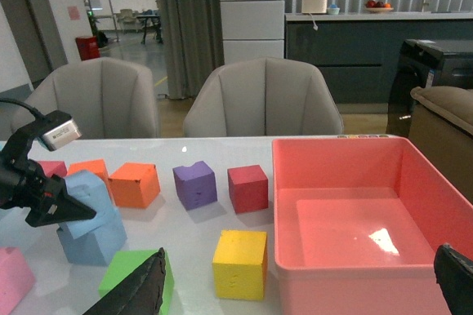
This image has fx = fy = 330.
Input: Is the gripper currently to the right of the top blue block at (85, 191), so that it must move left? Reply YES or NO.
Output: YES.
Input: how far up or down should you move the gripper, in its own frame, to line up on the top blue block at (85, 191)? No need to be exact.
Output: 15 centimetres down.
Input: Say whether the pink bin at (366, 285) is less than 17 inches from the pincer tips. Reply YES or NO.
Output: YES.
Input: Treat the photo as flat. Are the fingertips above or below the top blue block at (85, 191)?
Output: Below.
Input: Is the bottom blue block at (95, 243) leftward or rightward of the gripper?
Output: Left.
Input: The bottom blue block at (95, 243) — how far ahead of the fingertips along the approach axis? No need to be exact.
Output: 26 centimetres.
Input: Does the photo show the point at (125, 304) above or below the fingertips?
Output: Below.
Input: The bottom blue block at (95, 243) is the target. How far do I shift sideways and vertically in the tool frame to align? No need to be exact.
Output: 23 centimetres to the left, 22 centimetres down.
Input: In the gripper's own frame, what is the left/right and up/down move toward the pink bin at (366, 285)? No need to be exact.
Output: 10 centimetres to the right, 18 centimetres down.
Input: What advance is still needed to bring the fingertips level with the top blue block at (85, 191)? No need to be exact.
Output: 28 centimetres.
